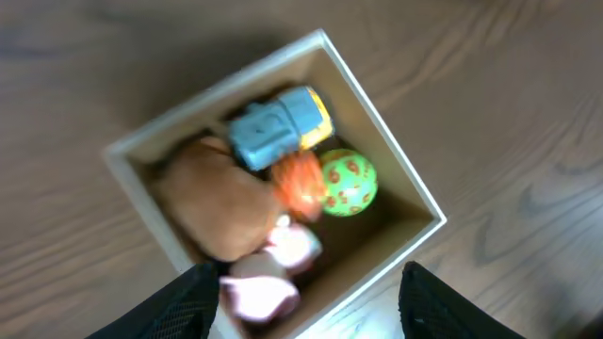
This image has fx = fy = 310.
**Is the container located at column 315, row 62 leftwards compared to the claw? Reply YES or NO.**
NO

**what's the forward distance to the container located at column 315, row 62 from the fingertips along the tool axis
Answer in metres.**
The fingertips would draw level with the container located at column 315, row 62 after a forward move of 0.214 metres.

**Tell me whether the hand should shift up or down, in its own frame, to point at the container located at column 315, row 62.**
In the gripper frame, pointing straight at the container located at column 315, row 62 requires the gripper to move up.

